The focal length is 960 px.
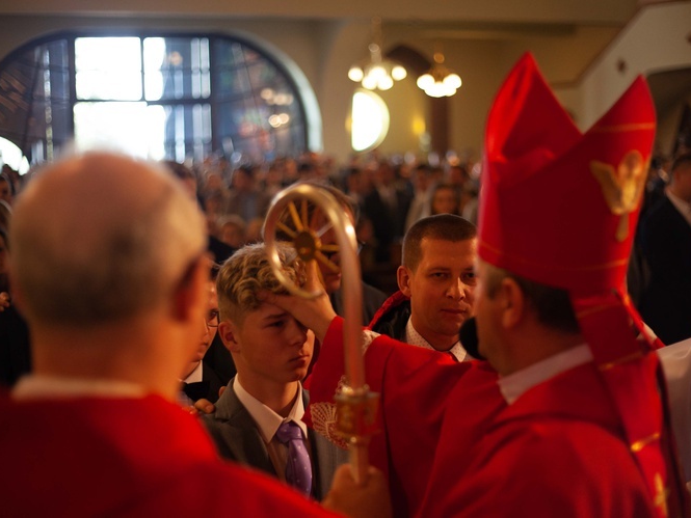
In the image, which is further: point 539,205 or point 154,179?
point 539,205

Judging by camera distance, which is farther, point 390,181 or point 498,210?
point 390,181

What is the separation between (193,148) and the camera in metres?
20.9

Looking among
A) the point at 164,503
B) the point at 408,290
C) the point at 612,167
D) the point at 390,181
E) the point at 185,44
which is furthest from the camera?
the point at 185,44

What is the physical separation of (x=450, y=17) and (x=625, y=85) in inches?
128

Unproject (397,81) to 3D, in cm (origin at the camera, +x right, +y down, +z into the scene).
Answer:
(122, -416, 2244)

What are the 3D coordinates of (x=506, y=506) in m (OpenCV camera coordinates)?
(0.27, 0.41, 1.59)

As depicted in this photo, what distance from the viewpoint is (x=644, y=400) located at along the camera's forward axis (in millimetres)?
1700

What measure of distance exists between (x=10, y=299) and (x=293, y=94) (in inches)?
611

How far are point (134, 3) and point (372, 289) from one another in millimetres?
12591

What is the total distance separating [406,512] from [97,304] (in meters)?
1.28

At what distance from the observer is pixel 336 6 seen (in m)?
16.3

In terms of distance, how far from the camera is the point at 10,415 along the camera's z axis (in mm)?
1156

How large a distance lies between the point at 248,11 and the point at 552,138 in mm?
14997

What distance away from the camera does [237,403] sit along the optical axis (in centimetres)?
240

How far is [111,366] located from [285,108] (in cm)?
1895

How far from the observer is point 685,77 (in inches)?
628

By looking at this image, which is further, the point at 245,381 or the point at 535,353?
the point at 245,381

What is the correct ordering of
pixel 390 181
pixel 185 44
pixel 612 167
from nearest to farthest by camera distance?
pixel 612 167, pixel 390 181, pixel 185 44

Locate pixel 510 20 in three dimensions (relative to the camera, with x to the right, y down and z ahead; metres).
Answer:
(2.97, -4.29, 17.19)

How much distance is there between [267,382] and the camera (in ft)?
8.00

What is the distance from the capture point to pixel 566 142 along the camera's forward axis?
175 centimetres

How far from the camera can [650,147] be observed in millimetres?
1773
